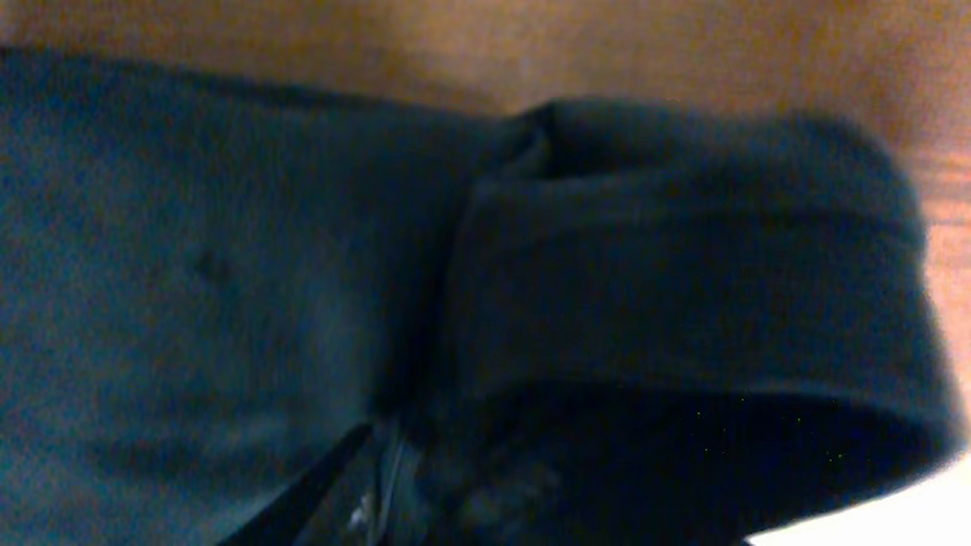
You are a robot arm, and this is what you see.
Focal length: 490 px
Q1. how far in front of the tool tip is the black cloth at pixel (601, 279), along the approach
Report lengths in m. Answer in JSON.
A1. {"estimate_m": 0.046}

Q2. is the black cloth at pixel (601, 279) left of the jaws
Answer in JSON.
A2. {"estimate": false}

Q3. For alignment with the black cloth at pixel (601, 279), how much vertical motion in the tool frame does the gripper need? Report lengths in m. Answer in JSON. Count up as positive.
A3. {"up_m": 0.013}

